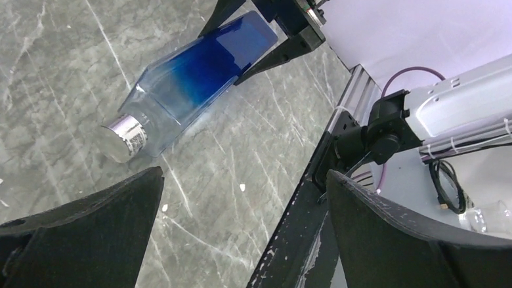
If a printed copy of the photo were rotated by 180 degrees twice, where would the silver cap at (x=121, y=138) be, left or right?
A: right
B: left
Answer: B
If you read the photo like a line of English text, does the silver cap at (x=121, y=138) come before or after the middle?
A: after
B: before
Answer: B
